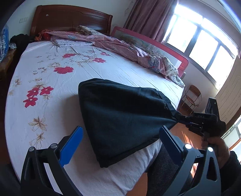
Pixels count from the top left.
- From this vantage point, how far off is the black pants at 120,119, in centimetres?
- 22.0cm
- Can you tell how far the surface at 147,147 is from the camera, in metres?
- 0.236m
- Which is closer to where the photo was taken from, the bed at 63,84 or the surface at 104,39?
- the bed at 63,84
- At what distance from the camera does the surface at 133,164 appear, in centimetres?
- 18.6cm
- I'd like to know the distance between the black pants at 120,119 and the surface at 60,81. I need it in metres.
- 0.270m
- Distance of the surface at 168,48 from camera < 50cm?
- no
